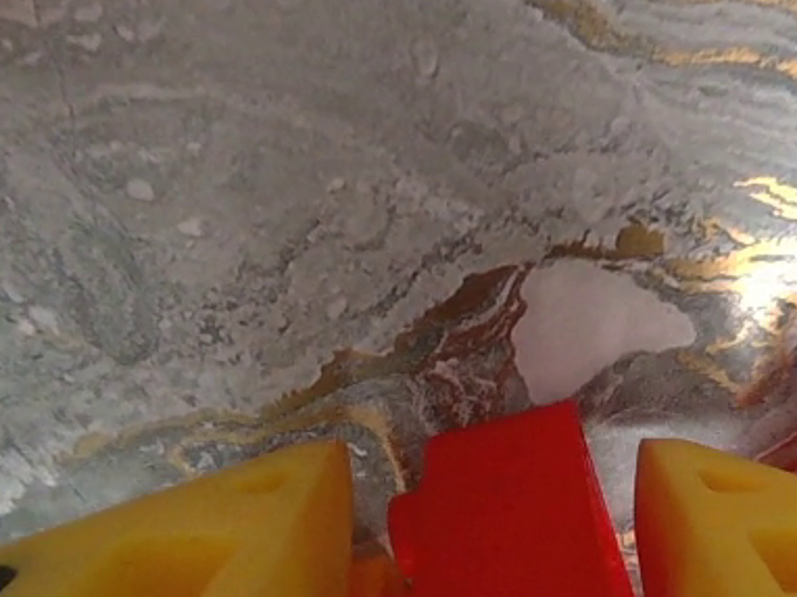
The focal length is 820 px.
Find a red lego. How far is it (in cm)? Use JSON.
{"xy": [503, 543], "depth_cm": 8.3}
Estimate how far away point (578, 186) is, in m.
0.092
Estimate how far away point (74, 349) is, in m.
0.098
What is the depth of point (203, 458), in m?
0.103
